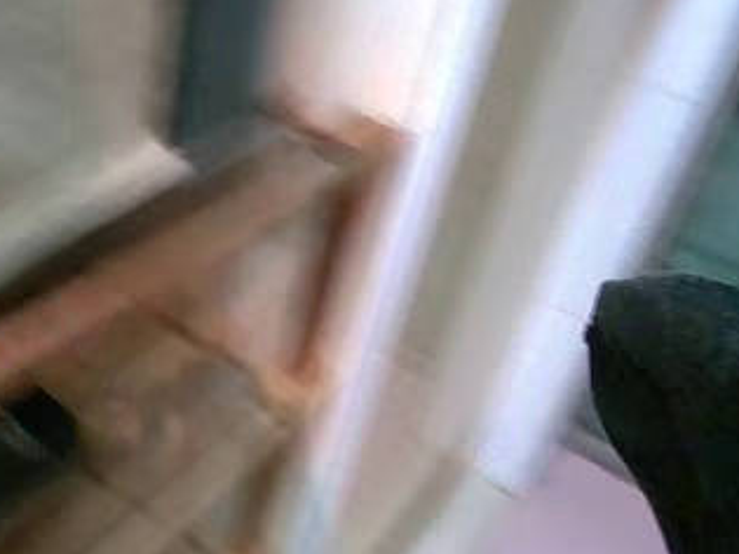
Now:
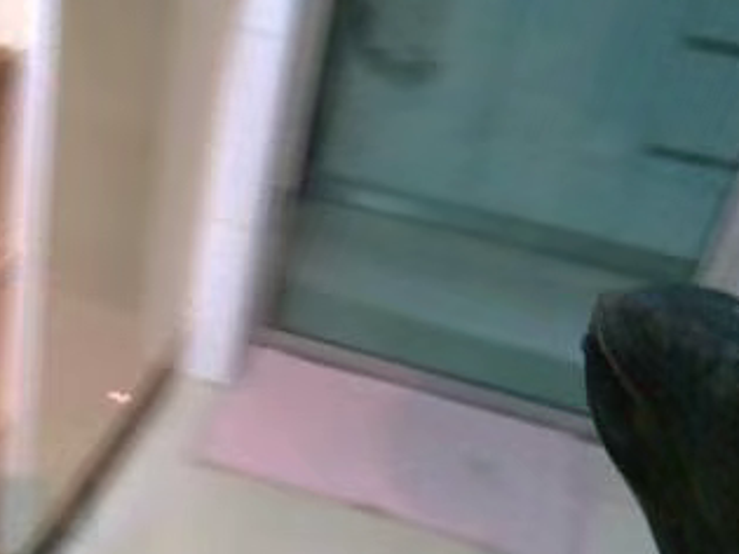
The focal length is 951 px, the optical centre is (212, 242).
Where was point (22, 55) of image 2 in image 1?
[410, 142]
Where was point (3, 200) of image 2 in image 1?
[340, 311]
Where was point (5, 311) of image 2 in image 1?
[313, 448]
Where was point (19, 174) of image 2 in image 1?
[369, 284]
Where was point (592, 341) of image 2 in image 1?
on the gripper
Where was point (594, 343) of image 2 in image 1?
on the gripper
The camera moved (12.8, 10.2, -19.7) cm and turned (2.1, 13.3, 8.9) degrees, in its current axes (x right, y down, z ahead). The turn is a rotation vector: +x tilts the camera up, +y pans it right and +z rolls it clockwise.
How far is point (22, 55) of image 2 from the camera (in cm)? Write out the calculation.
In image 1: (410, 142)
Lens distortion: small
Corrected for the turn = (410, 142) rotated by (-2.1, -13.3, -8.9) degrees = (172, 167)
Parallax in x = 172 − 22 = 150 px
Pixels from centre = 172 − 212 = -40 px
Depth = (focal length × move right − pixels from centre × move ahead) ÷ parallax = (951 × 12.8 − (-40) × (-19.7)) ÷ 150 = (12172.8 − 788) ÷ 150 = 11384.8 ÷ 150 = 75.9 cm
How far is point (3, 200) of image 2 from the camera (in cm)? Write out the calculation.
In image 1: (340, 311)
Lens distortion: small
Corrected for the turn = (340, 311) rotated by (-2.1, -13.3, -8.9) degrees = (131, 342)
Parallax in y = 342 − 200 = 142 px
Pixels from centre = 342 − 242 = 100 px
Depth = (focal length × move down − pixels from centre × move ahead) ÷ parallax = (951 × 10.2 − 100 × (-19.7)) ÷ 142 = (9700.2 − (-1970)) ÷ 142 = 11670.2 ÷ 142 = 82.2 cm
